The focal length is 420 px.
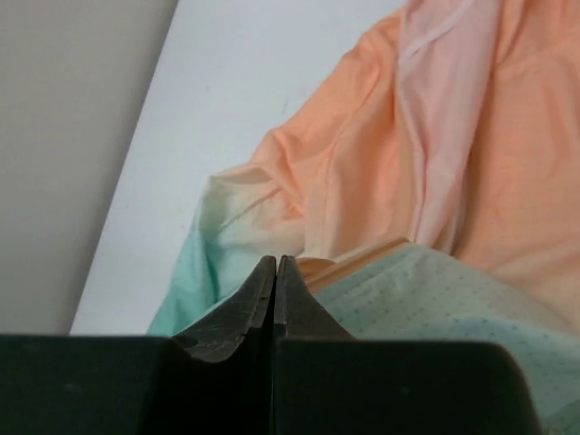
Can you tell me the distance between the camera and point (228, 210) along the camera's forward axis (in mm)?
421

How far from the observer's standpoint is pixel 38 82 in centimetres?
56.1

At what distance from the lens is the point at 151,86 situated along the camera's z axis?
651 mm

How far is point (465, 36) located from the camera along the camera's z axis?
0.302 metres

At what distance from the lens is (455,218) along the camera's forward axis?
280 mm

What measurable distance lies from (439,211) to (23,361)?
0.284 m

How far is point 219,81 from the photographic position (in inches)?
21.25

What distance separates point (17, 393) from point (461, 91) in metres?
0.320

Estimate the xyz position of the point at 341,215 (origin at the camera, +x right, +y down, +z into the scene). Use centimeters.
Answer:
(4.0, -0.1, 32.5)

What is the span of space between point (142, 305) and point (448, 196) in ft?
1.252

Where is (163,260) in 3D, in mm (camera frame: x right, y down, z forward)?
(-153, 52, 504)

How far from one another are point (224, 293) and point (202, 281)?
0.025 meters

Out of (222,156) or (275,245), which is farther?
(222,156)

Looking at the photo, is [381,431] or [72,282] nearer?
[381,431]

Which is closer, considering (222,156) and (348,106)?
(348,106)

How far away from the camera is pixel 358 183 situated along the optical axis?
1.086 feet

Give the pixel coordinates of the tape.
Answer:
(371, 254)

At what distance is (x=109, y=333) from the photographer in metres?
0.531
